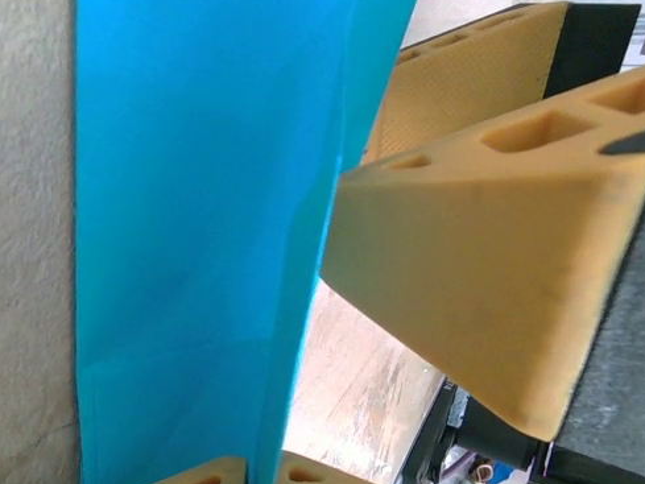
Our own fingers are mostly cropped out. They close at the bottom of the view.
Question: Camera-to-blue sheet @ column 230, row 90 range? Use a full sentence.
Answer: The blue sheet lies at roughly 90 millimeters from the camera.

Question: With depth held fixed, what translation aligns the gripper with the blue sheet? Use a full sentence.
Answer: To point right at the blue sheet, I need to shift 4 millimeters left and 63 millimeters up.

